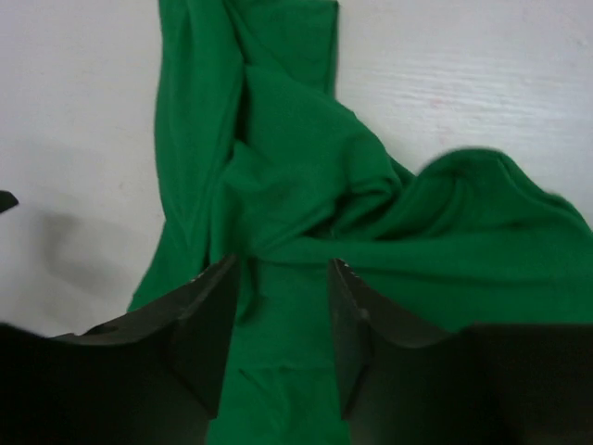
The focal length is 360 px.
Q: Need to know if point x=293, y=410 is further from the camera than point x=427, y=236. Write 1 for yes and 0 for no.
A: 1
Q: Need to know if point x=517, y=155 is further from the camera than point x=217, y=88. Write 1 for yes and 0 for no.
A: 0
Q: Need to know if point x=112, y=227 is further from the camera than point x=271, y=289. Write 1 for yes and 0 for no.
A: 1
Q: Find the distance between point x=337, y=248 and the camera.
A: Roughly 7.7 inches.
